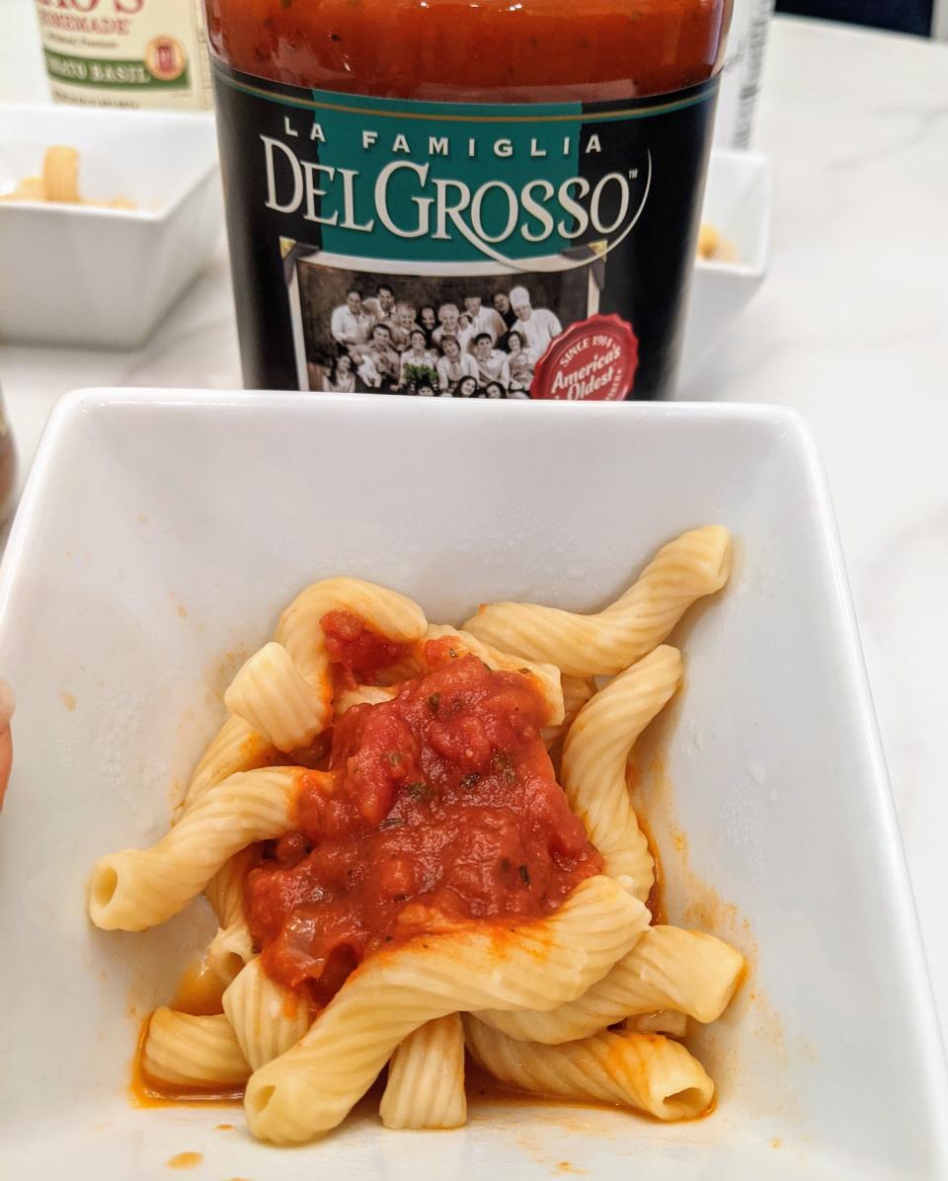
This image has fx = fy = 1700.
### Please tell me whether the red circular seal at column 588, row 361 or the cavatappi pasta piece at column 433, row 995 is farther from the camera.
The red circular seal

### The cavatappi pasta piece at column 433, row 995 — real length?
About 2.1 inches

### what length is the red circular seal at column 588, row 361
About 0.7 inches

